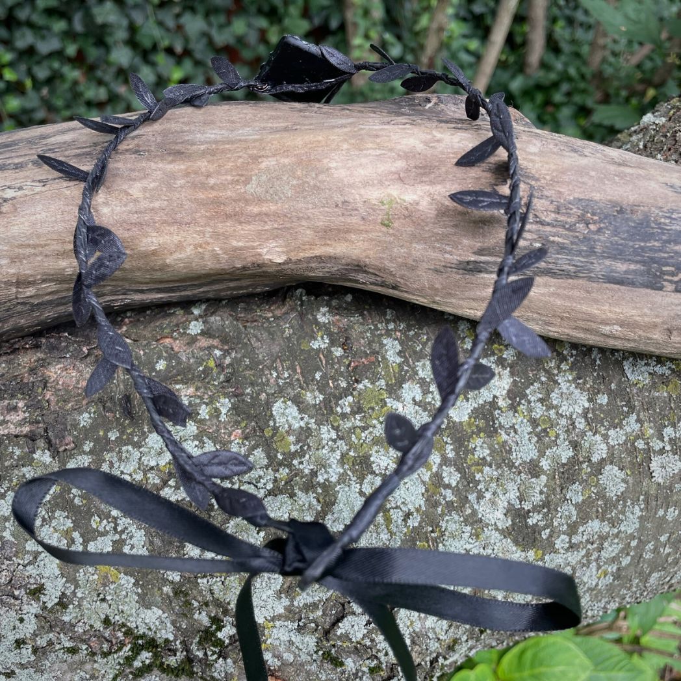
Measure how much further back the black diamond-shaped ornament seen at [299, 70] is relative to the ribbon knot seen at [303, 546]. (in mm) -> 145 mm
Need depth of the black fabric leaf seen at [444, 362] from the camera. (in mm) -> 337 mm
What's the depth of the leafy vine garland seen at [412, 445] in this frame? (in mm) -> 328 mm
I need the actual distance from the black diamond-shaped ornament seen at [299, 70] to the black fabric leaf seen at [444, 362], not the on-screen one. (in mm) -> 211 mm
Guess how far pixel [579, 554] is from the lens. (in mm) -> 442 mm
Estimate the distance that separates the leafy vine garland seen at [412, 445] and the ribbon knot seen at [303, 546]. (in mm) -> 53 mm
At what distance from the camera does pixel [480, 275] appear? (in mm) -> 407 mm
